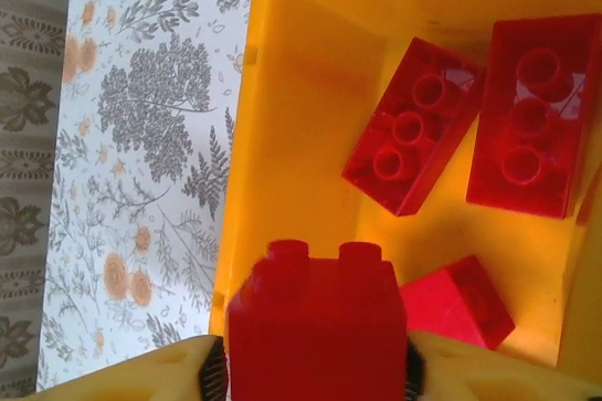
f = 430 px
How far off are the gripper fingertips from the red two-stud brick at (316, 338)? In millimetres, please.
16 millimetres.
